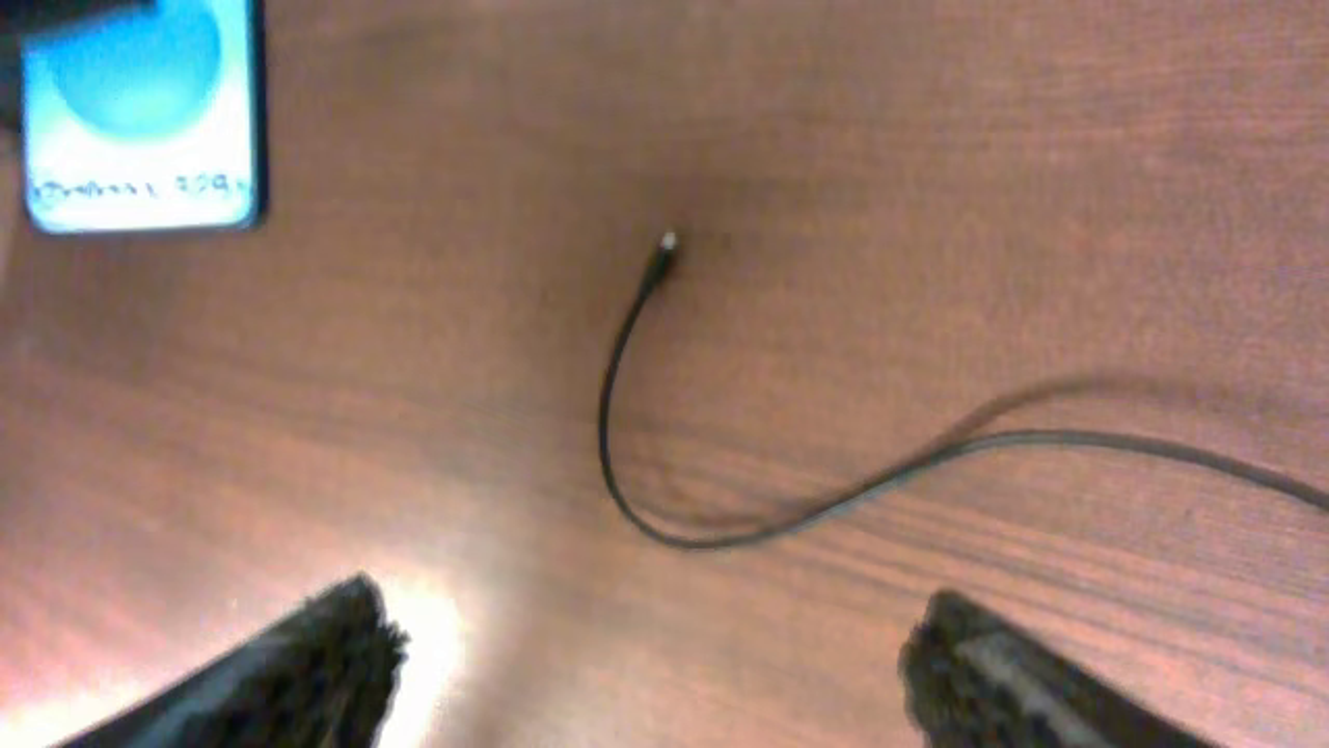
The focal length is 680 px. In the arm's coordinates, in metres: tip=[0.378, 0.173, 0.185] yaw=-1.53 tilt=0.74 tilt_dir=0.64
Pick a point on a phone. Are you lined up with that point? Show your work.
Phone: at (146, 158)
Where the gripper would land if it went straight down: (885, 530)
Gap right in the image ≈ -0.187 m
Gap up in the image ≈ 0.118 m
Image right, in the arm's axes = (cos(yaw), sin(yaw)) = (cos(-1.53), sin(-1.53)) = (0.041, -0.999)
Image up, in the arm's axes = (-sin(yaw), cos(yaw)) = (0.999, 0.041)
Move = gap right × image right + gap up × image up = -0.187 × (0.041, -0.999) + 0.118 × (0.999, 0.041) = (0.110, 0.192) m
New position = tip + move = (0.378, 0.173) + (0.110, 0.192) = (0.488, 0.365) m
Distance to move = √(0.110² + 0.192²) = 0.221 m
Lined up (within 0.02 m)? 0.221 ≥ 0.02, so no
